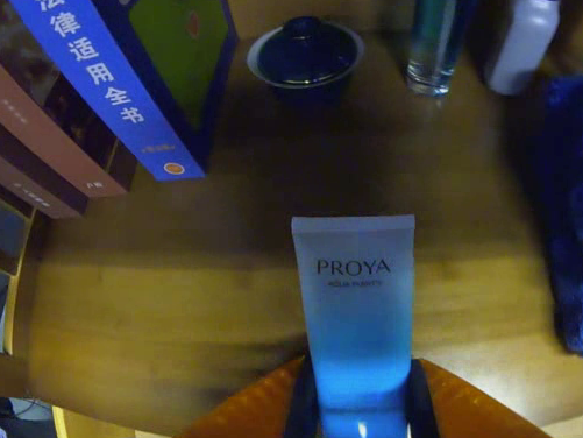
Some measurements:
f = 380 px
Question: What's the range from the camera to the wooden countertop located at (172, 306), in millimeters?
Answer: The camera is 232 mm from the wooden countertop located at (172, 306).

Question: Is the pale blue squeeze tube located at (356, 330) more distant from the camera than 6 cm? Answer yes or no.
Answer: yes

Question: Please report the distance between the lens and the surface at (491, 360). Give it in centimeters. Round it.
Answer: Looks like 18 cm.

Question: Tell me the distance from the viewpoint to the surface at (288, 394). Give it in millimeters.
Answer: Close to 117 mm.

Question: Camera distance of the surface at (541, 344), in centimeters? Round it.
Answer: Maybe 18 cm.

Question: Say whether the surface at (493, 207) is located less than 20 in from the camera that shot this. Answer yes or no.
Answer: yes

